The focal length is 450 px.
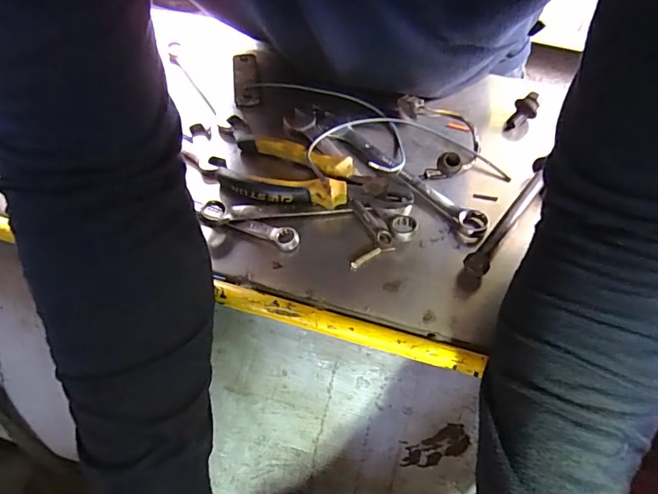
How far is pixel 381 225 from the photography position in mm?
358

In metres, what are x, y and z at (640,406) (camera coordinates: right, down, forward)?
(0.164, 0.084, 0.237)

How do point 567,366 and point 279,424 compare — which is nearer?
point 567,366

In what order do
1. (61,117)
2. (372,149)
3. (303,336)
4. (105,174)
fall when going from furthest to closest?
1. (372,149)
2. (303,336)
3. (105,174)
4. (61,117)

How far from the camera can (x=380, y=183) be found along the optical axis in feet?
1.15

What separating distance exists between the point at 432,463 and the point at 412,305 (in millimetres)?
135

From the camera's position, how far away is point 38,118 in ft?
0.75

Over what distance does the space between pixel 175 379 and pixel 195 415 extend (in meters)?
0.03

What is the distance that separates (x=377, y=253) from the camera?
1.146 ft

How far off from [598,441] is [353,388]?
6.77 inches

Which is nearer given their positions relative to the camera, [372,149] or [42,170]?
[42,170]

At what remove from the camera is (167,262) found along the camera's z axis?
0.910ft

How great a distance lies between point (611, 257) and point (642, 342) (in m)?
0.05

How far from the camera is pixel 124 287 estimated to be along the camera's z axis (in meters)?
0.26

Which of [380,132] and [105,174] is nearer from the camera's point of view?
[105,174]

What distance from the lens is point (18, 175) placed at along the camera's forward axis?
25.3 cm

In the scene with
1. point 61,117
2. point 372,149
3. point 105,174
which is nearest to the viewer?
point 61,117

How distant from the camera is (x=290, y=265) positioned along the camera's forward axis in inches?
13.55

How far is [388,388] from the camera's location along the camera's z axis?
34.9cm

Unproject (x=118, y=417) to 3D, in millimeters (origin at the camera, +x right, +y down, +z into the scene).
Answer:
(-121, 98, 259)

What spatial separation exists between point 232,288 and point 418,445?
19.3 cm

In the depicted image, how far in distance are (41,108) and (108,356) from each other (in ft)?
0.45

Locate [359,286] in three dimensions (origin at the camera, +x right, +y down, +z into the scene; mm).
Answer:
(23, 29, 338)
